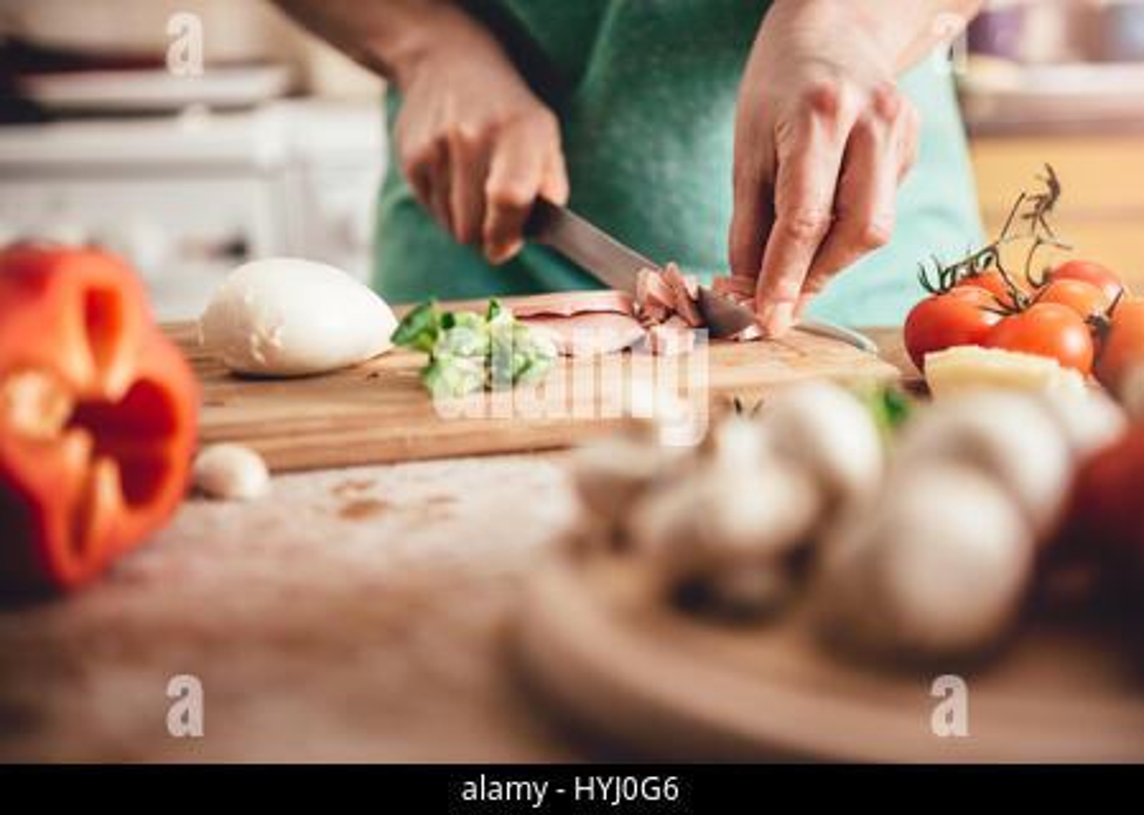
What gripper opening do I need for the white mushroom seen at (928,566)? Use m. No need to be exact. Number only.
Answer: 0.05
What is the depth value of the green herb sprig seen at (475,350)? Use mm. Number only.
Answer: 659
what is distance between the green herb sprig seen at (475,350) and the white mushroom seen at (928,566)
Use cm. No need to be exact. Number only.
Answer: 29
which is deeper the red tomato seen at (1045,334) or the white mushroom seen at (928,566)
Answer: red tomato
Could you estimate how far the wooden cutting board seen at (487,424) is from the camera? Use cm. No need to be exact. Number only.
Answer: 62
